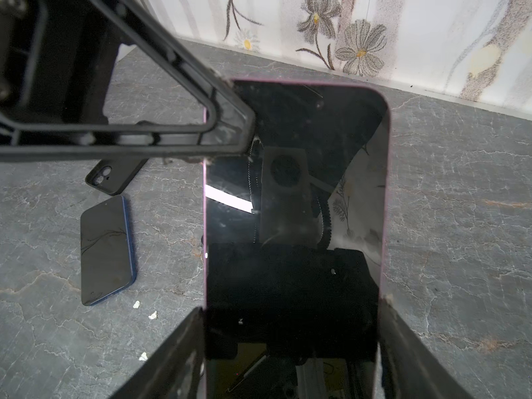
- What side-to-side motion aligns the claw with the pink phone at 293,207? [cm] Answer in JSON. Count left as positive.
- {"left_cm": -0.3}
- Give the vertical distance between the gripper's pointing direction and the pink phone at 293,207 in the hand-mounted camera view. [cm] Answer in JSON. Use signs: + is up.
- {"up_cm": 4.3}
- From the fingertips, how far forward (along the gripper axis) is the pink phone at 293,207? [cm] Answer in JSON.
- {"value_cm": 1.3}
